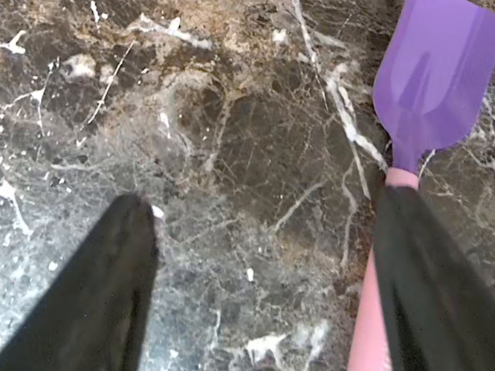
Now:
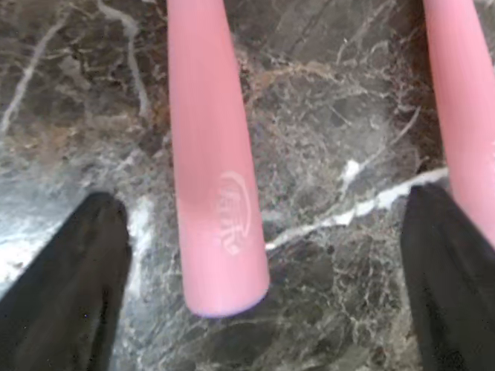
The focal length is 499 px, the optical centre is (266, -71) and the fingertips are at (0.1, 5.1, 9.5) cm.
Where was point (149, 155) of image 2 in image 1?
[336, 294]
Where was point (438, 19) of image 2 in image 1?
out of view
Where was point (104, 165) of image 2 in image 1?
[312, 284]
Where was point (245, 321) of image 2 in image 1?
out of view
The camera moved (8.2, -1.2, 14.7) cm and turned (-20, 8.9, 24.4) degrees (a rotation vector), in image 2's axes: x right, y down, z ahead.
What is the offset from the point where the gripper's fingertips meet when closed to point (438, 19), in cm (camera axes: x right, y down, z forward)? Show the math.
Match in image 1: out of view, so can't triangulate
Depth by eye ≈ 19.2 cm
Right of the camera ≈ 6.6 cm
Down from the camera ≈ 3.2 cm
From the fingertips = (right, down, depth) − fingertips = (6.6, 3.2, 19.2) − (0.1, 5.1, 9.5) = (6.5, -1.9, 9.7) cm
Between the fingers? no
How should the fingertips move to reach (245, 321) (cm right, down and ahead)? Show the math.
Match in image 1: out of view, so can't triangulate
Depth by eye ≈ 17.4 cm
Right of the camera ≈ -0.7 cm
Down from the camera ≈ 12.7 cm
From the fingertips = (right, down, depth) − fingertips = (-0.7, 12.7, 17.4) − (0.1, 5.1, 9.5) = (-0.8, 7.6, 7.9) cm
Between the fingers? no
